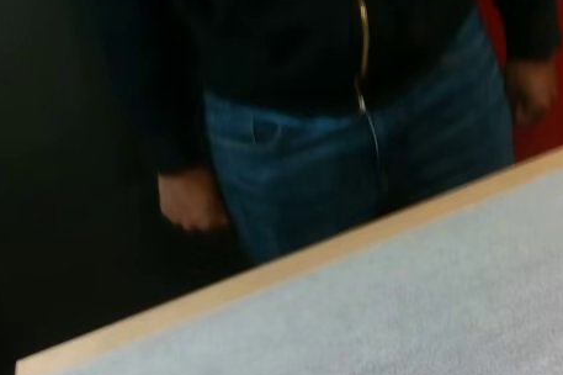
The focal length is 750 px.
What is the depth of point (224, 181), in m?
0.940
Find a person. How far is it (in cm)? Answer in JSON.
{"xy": [350, 88], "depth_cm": 84.5}
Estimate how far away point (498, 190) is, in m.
0.837
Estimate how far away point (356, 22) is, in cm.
79.4
